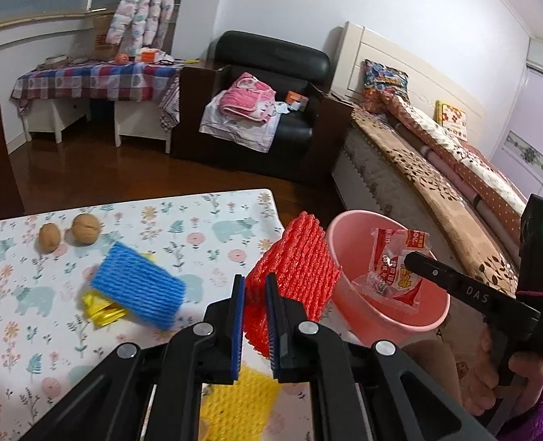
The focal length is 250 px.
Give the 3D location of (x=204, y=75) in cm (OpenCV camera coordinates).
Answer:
(-32.2, -72.1, 104.5)

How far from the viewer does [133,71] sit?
99.5 centimetres

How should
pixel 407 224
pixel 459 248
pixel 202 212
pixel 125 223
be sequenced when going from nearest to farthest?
1. pixel 125 223
2. pixel 202 212
3. pixel 459 248
4. pixel 407 224

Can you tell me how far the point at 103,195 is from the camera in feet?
3.273

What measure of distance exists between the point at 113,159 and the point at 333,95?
1.328 meters

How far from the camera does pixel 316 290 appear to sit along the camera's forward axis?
153 millimetres

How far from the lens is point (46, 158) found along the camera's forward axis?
1063 mm

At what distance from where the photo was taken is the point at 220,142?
1280mm

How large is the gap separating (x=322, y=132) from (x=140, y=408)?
1350mm

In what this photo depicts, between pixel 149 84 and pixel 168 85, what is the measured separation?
0.114 meters

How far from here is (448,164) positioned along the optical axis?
0.848m

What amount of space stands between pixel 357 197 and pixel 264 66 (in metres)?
1.073

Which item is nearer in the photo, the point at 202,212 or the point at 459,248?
the point at 202,212

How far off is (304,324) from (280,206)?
118.1 cm

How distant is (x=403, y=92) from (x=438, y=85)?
1.711ft

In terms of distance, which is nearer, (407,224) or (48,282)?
(48,282)

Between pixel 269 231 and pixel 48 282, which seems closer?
pixel 48 282

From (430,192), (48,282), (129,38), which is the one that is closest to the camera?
(48,282)

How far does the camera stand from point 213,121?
1155 mm

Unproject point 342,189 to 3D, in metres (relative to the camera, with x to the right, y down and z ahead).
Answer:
(0.381, -0.165, 1.286)

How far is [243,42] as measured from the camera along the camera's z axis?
137.6 centimetres

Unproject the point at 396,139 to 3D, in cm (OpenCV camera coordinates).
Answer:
(61.9, -39.2, 106.1)

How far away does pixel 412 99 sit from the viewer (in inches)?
64.41
